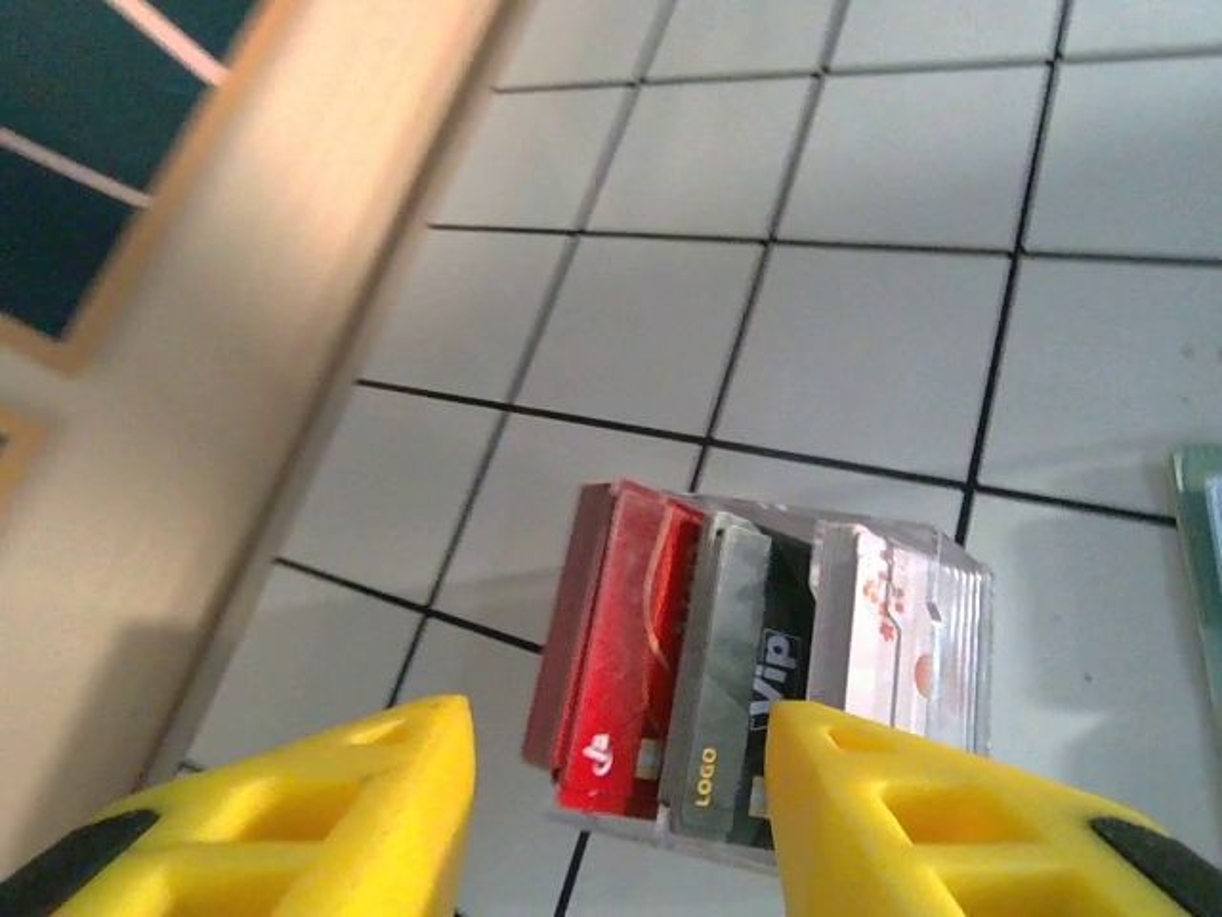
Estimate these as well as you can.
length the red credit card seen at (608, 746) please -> 9.3 centimeters
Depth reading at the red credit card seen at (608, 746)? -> 21.0 centimeters
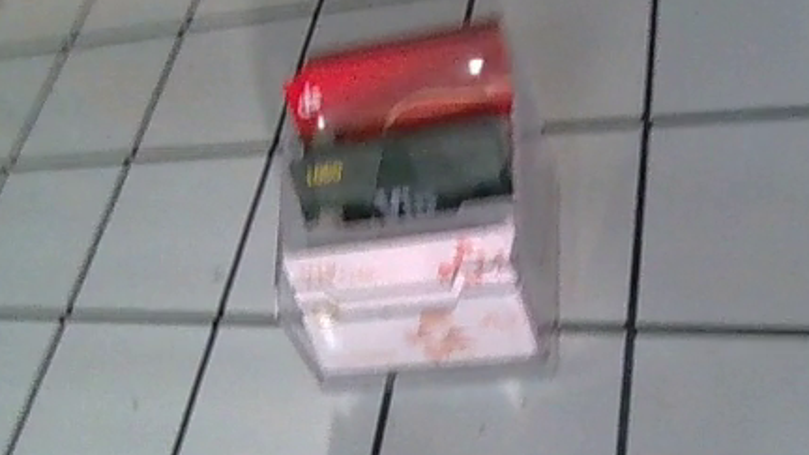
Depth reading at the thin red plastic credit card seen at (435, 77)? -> 28.8 centimeters
